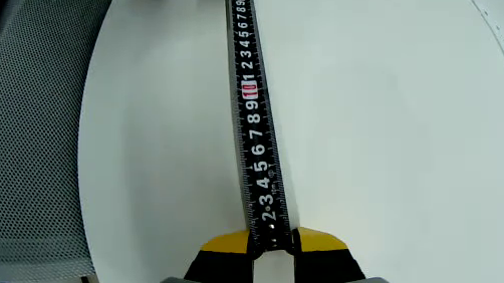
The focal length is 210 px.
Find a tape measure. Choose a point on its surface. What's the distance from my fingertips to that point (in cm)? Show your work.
Where the fingertips would meet: pixel (282, 227), depth ≈ 12.5 cm
Tape measure: pixel (262, 178), depth ≈ 11.9 cm
Ahead = object depth - fingertip depth = 11.9 - 12.5 = -0.6 cm
Right of the fingertips ≈ -1.2 cm
Down from the fingertips ≈ -3.4 cm
Straight-line distance = √(ahead² + right² + down²) = √((-0.6)² + (-1.2)² + (-3.4)²) = 3.7 cm
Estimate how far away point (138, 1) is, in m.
0.180
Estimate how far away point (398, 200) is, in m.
0.129
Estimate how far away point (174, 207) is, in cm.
12.9
